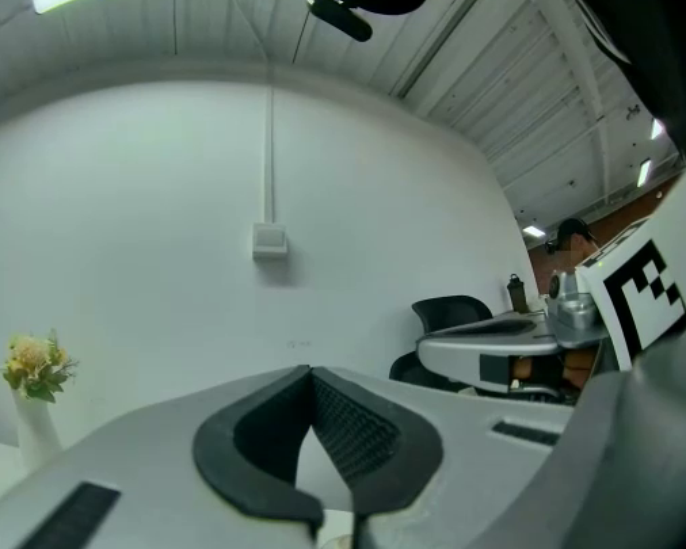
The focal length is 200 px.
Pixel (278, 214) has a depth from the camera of 0.464m.
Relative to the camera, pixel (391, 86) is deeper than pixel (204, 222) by 0.553m.
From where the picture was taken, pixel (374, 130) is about 0.720m away.
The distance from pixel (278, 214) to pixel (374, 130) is 0.578m.
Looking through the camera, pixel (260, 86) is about 0.530m away.
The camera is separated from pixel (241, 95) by 0.486m.
